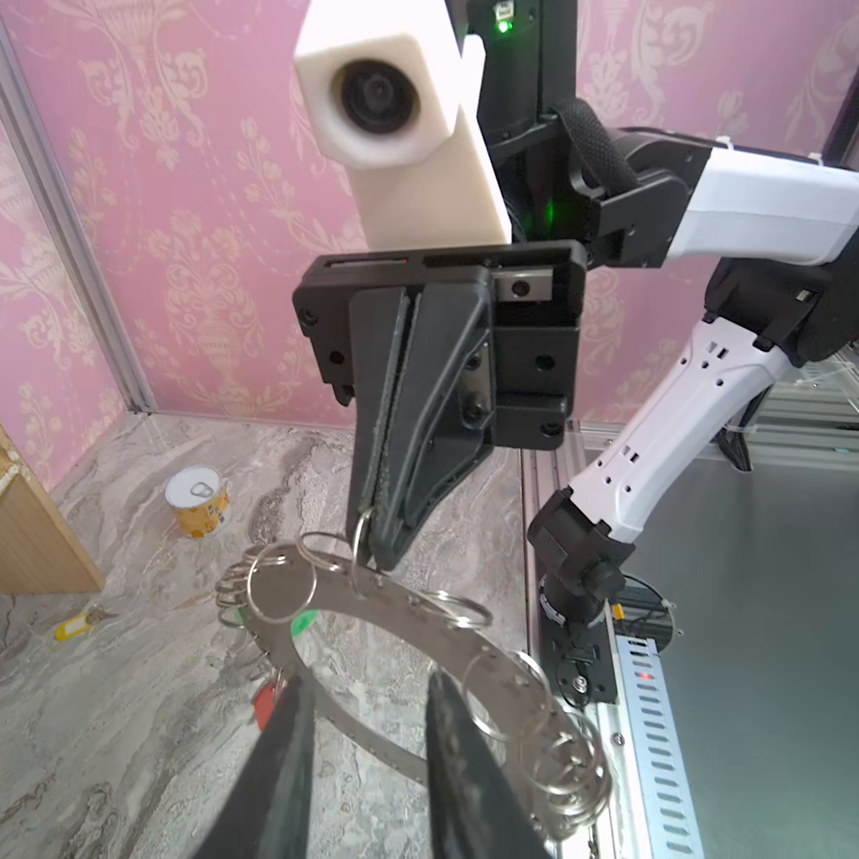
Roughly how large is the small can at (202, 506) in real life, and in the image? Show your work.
Real size ≈ 8.9 cm
Opposite edges: (183, 470), (215, 529)
Apparent size = √((215 - 183)² + (529 - 470)²) = 67 px
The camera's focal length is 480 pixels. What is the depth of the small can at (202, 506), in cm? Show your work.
Distance from the camera = focal length · real size / apparent size = 480 · 8.9 / 67 = 63.8 cm
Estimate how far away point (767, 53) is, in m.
0.48
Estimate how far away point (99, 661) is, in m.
0.55
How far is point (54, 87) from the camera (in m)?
0.65
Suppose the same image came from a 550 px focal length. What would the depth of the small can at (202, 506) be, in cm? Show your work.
Distance from the camera = focal length · real size / apparent size = 550 · 8.9 / 67 = 73.1 cm
